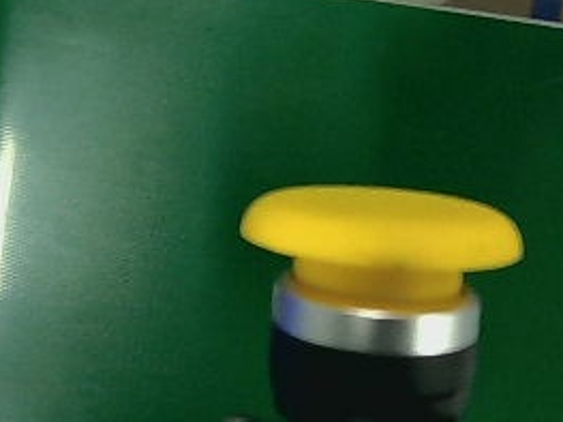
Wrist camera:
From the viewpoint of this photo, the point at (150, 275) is 267 millimeters away.
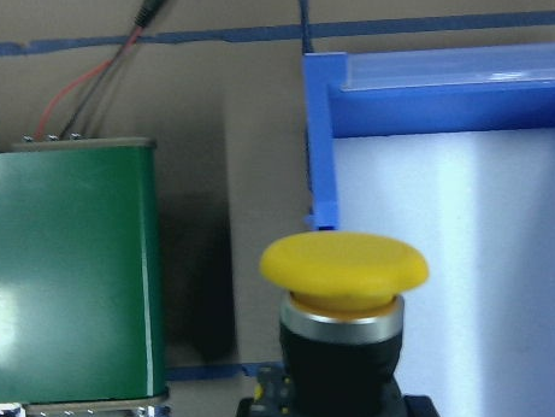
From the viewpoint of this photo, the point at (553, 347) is 361 millimeters away.
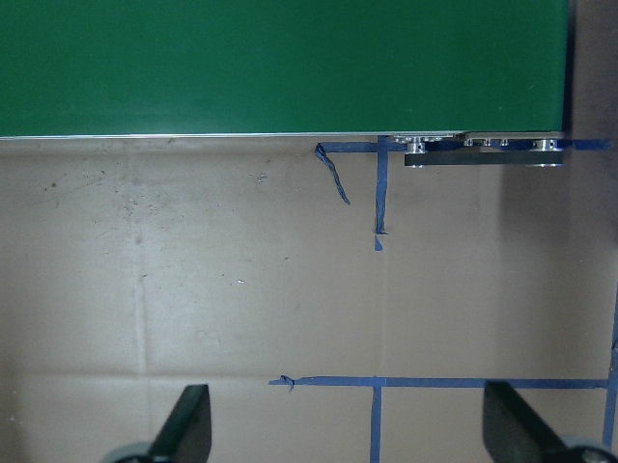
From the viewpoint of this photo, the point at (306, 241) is 446 millimeters away.
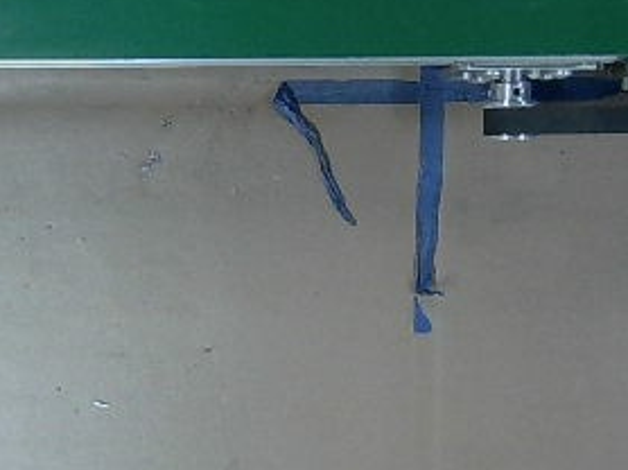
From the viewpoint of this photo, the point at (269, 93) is 436 millimeters away.
